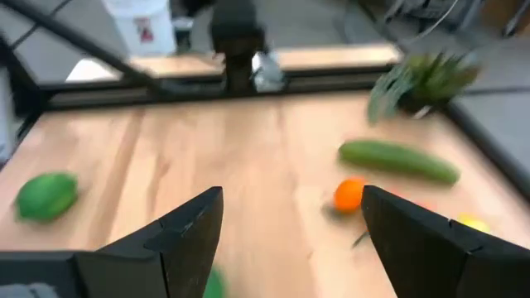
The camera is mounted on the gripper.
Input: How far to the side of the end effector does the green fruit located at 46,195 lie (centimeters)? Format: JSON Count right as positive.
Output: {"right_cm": -27}
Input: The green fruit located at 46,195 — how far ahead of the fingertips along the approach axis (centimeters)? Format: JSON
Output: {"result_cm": 18}
